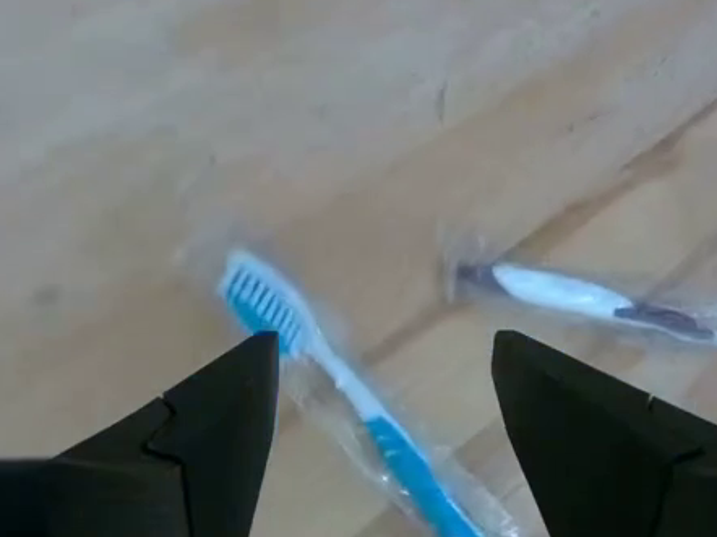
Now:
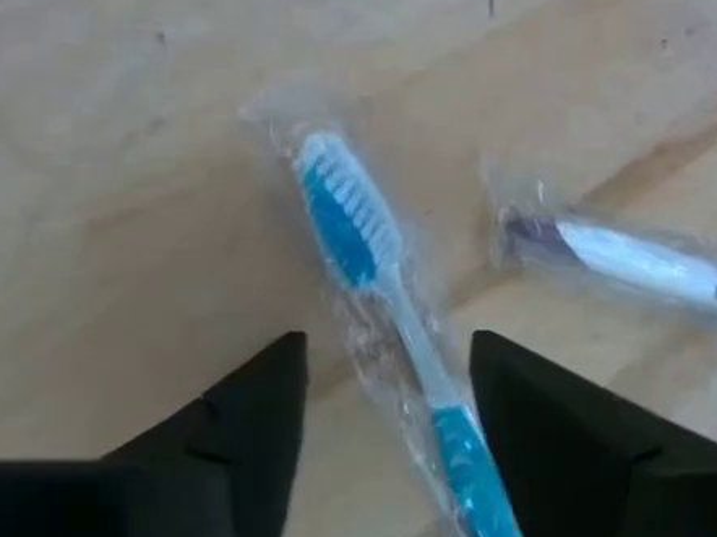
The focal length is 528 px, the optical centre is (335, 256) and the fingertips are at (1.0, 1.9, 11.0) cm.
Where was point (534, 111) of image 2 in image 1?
[474, 187]
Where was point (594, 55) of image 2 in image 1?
[520, 142]
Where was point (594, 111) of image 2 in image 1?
[520, 183]
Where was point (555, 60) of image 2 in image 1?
[490, 149]
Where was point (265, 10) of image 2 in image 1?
[278, 133]
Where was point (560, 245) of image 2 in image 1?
[495, 285]
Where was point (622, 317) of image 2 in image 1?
[545, 333]
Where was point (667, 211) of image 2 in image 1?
[578, 254]
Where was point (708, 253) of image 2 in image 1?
[612, 283]
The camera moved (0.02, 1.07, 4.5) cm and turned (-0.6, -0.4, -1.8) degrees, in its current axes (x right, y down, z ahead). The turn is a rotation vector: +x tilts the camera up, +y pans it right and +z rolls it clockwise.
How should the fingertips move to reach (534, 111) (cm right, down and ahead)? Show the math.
Same point in image 1: (474, 187)
Lens distortion: small
With the camera's turn undone = (474, 187) rotated by (0.6, 0.4, 1.8) degrees = (480, 186)
Disparity in y = 186 - 111 = 75 px
Pixels from centre = 186 - 256 = -70 px
Depth = (focal length · move down - pixels from centre · move ahead) / disparity = (528 · 1.07 - (-70) · 4.5) / 75 = (564.96 - (-315)) / 75 = 879.96 / 75 = 11.7 cm
Right of the camera = (x - centre x) · depth / focal length = (534 - 335) · 11.7 / 528 = 4.4 cm
Down from the camera = (y - centre y) · depth / focal length = (111 - 256) · 11.7 / 528 = -3.2 cm
From the fingertips = (right, down, depth) - fingertips = (4.4, -3.2, 11.7) - (1.0, 1.9, 11.0) = (3.4, -5.1, 0.7) cm
Between the fingers? no
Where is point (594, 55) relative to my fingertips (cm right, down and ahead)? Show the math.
Same point in image 1: (520, 142)
Lens distortion: small
With the camera's turn undone = (520, 142) rotated by (0.6, 0.4, 1.8) degrees = (528, 142)
Disparity in y = 142 - 55 = 87 px
Pixels from centre = 142 - 256 = -114 px
Depth = (focal length · move down - pixels from centre · move ahead) / disparity = (528 · 1.07 - (-114) · 4.5) / 87 = (564.96 - (-513)) / 87 = 1077.96 / 87 = 12.4 cm
Right of the camera = (x - centre x) · depth / focal length = (594 - 335) · 12.4 / 528 = 6.1 cm
Down from the camera = (y - centre y) · depth / focal length = (55 - 256) · 12.4 / 528 = -4.7 cm
From the fingertips = (right, down, depth) - fingertips = (6.1, -4.7, 12.4) - (1.0, 1.9, 11.0) = (5.1, -6.6, 1.4) cm
Between the fingers? no
